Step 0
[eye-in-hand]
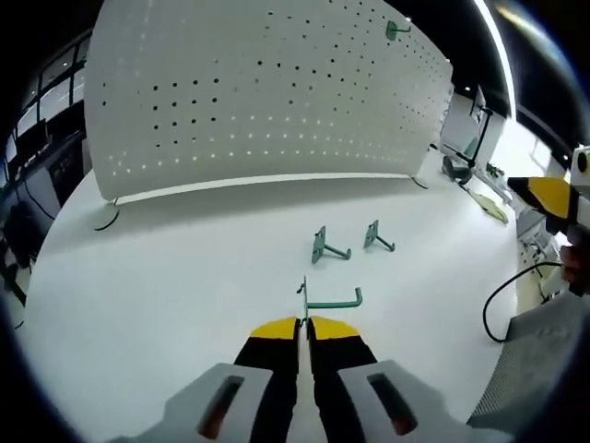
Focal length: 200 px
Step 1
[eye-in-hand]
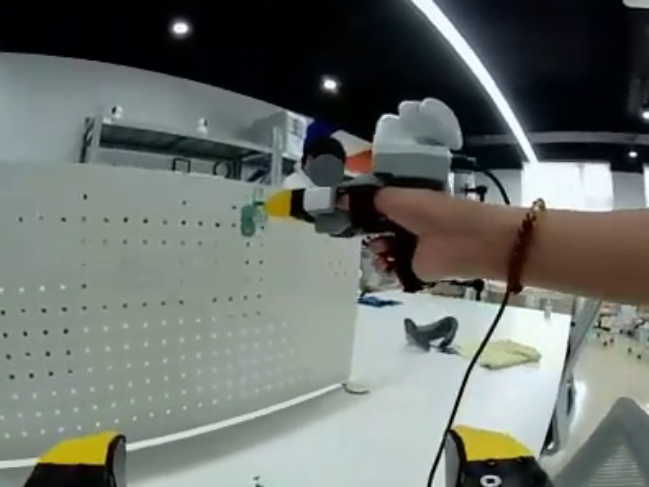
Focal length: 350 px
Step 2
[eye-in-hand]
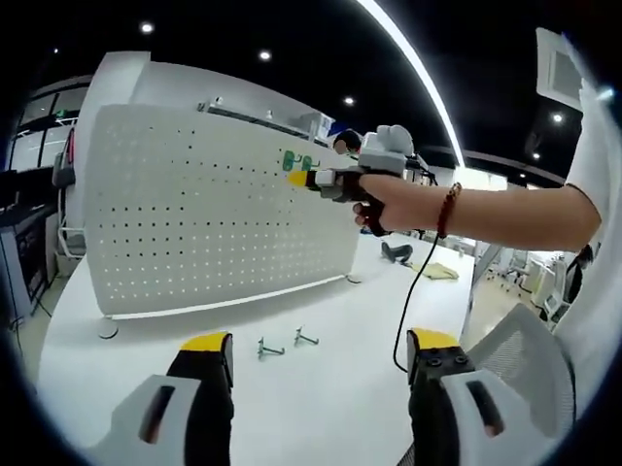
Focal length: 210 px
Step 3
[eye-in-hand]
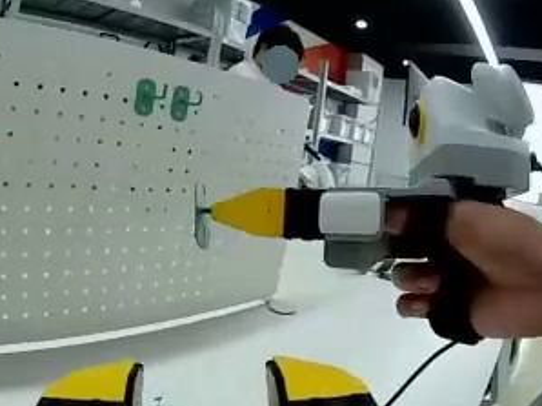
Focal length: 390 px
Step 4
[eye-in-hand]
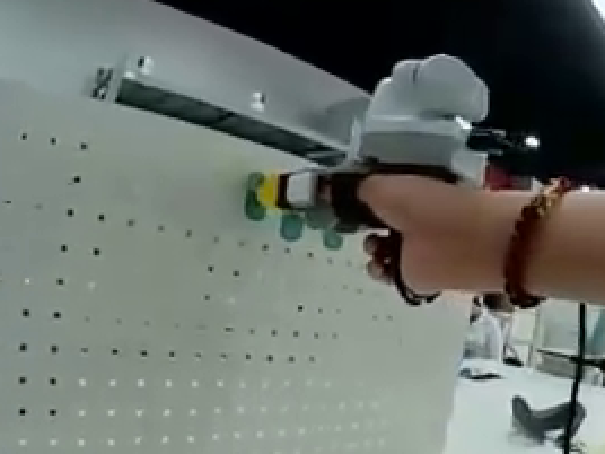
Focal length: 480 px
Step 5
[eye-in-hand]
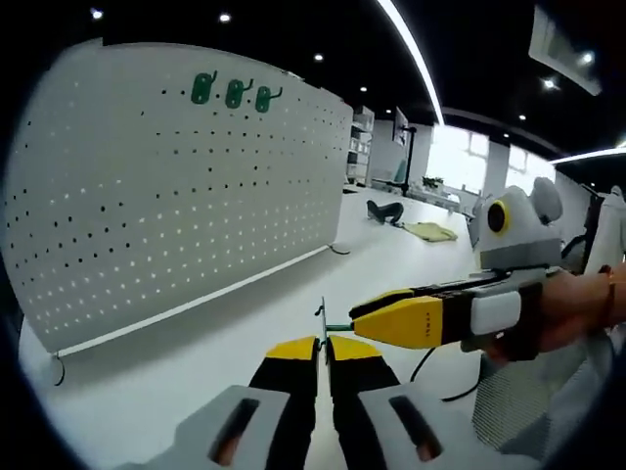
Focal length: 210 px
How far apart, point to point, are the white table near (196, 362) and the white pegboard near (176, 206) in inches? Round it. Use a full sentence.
The white table near (196, 362) and the white pegboard near (176, 206) are 8in apart.
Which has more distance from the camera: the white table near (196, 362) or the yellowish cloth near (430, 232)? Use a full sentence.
Of the yellowish cloth near (430, 232) and the white table near (196, 362), the camera is farther from the yellowish cloth.
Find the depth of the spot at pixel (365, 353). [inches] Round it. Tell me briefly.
The spot at pixel (365, 353) is at a depth of 3in.
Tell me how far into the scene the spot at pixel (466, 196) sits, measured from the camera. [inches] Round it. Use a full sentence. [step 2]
The spot at pixel (466, 196) appears at a camera distance of 7in.
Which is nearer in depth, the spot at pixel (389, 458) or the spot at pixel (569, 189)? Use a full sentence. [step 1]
Looking at the spot at pixel (389, 458) and the spot at pixel (569, 189), what sits nearer the lens is the spot at pixel (389, 458).
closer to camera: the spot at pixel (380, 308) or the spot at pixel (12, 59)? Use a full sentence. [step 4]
Measured from the camera, the closer of the spot at pixel (380, 308) and the spot at pixel (12, 59) is the spot at pixel (380, 308).
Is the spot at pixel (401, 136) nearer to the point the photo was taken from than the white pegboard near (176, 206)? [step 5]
no
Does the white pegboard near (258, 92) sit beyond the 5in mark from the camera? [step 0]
yes
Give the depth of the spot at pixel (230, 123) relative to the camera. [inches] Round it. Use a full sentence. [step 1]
The distance between the lens and the spot at pixel (230, 123) is 128in.
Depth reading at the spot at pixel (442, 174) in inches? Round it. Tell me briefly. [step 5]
The depth of the spot at pixel (442, 174) is 180in.
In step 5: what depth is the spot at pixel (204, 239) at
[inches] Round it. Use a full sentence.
Seen from the camera, the spot at pixel (204, 239) lies at a depth of 11in.
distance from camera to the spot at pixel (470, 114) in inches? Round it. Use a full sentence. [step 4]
Along the camera's viewing axis, the spot at pixel (470, 114) is 11in out.
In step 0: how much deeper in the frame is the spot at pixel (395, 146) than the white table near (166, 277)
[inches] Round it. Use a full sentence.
Compared with the white table near (166, 277), the spot at pixel (395, 146) is farther from the lens by 9in.
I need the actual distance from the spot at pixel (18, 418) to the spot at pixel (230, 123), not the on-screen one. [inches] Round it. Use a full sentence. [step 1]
distance from the spot at pixel (18, 418) to the spot at pixel (230, 123) is roughly 132in
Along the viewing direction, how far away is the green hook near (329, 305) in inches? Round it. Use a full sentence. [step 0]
Judging by eye, the green hook near (329, 305) is 6in from the camera.
